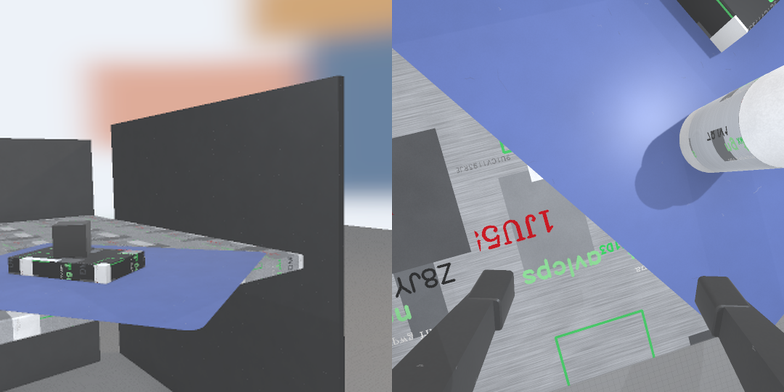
Query: Between the bottle at (772, 121) and the point at (692, 109), what's closest to the camera? Tell me briefly.
Result: The bottle at (772, 121) is in front.
Query: Length of the straight line joining the point at (539, 232) and the bottle at (772, 121) in cm? Tell me briefly.
Result: 14.5 centimetres
Query: From the camera, how far is the point at (773, 251) in cm? Tell me briefly.
Result: I'd say 23.0 centimetres.
Query: Compute the depth of the point at (584, 14) in camera coordinates. Give it in cm. Tell me briefly.
Result: That's 20.7 centimetres.
Query: Along the viewing direction, how far away is the point at (539, 342) in cm? Tell me briefly.
Result: Somewhere near 21.2 centimetres.
